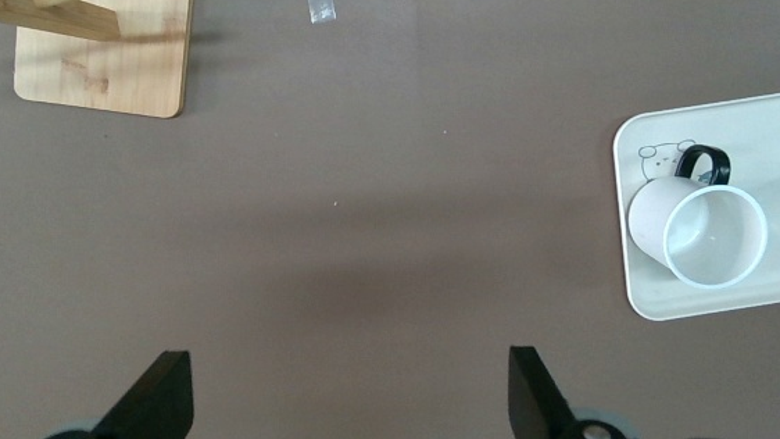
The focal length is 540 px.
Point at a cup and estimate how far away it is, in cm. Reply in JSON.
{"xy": [705, 231], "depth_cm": 55.8}
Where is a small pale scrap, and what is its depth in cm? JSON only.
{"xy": [322, 11], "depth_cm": 52.4}
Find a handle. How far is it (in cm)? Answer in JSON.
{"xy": [690, 157], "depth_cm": 53.3}
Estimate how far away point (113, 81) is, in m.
0.520
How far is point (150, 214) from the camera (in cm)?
54.4
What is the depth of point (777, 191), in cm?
55.5
